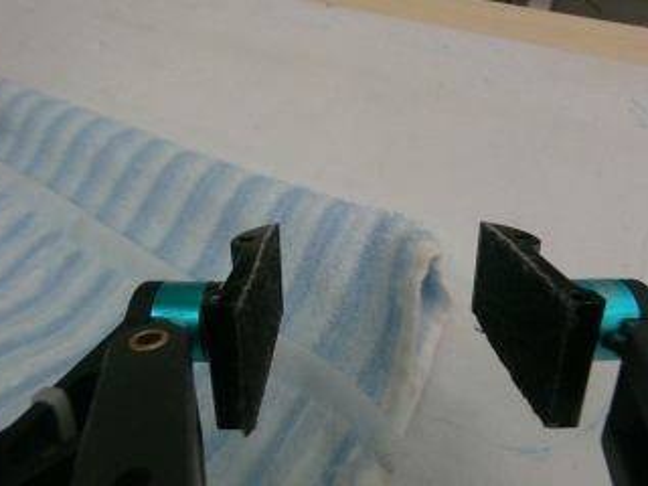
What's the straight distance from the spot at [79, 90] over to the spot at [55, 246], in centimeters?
About 11.6 centimeters
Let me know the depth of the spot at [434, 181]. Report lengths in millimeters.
About 186 millimeters
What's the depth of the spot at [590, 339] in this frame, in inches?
About 2.7 inches
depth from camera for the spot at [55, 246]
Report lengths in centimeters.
About 18.9 centimeters
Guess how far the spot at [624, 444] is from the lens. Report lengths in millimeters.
About 66 millimeters
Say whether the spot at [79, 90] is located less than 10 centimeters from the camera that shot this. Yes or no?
No
